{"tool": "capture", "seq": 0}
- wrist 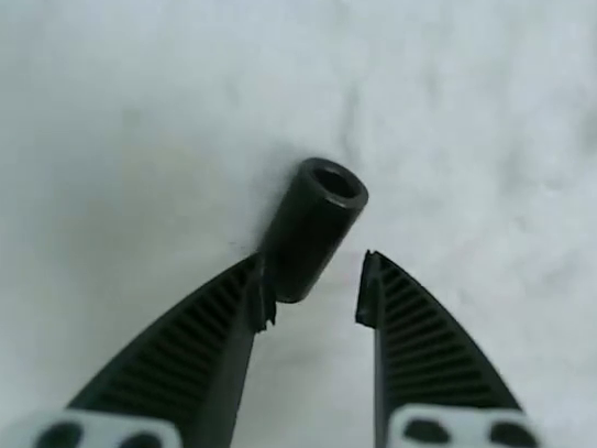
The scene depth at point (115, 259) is 5.1 inches.
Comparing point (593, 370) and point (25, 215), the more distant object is point (593, 370).
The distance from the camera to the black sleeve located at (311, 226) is 4.6 inches.
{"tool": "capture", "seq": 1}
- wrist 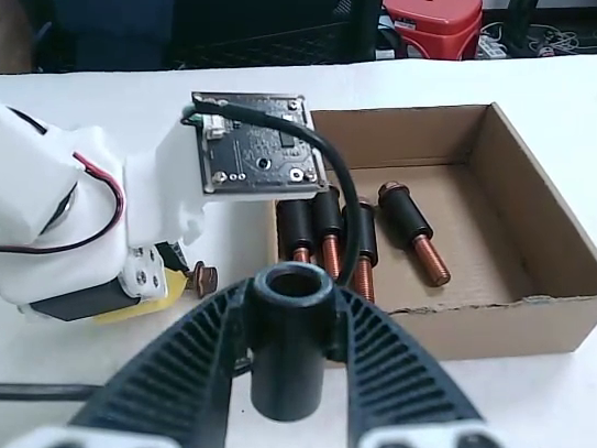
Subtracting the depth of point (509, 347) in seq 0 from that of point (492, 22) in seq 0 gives -1.7 inches.
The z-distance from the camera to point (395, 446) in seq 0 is 3.0 inches.
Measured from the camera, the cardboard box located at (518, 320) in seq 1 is 8.6 inches away.
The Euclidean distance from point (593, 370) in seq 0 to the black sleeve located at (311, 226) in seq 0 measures 4.4 inches.
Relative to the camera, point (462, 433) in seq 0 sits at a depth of 3.0 inches.
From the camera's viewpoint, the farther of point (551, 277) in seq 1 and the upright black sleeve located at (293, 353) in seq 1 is point (551, 277) in seq 1.
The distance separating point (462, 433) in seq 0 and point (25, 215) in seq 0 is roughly 4.3 inches.
